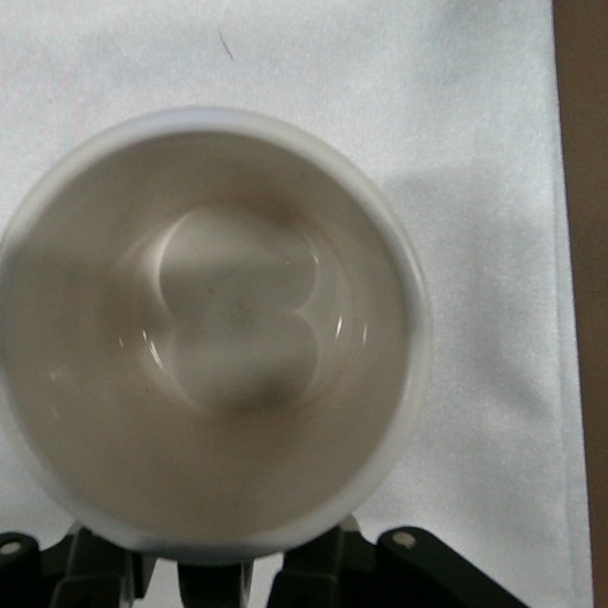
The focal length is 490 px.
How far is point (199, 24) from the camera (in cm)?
17.8
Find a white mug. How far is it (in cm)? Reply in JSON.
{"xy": [207, 322], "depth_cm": 17.3}
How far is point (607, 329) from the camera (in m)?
0.177
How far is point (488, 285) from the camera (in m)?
0.174
